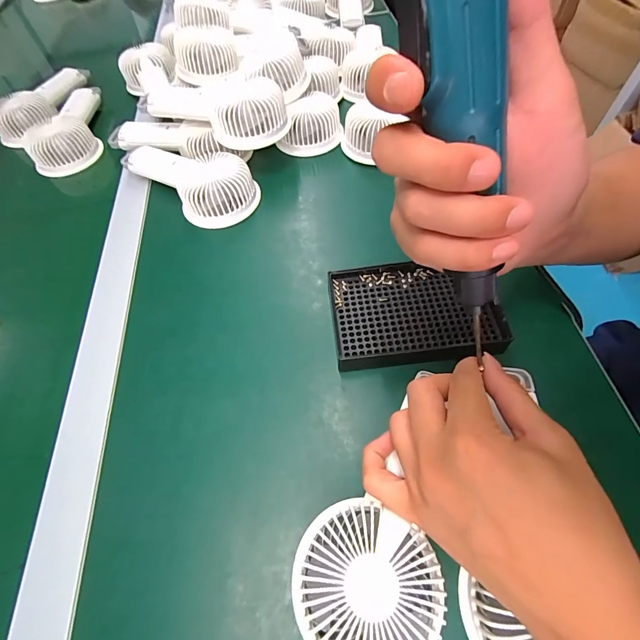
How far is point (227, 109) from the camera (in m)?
0.388
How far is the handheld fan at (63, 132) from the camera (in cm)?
49.0
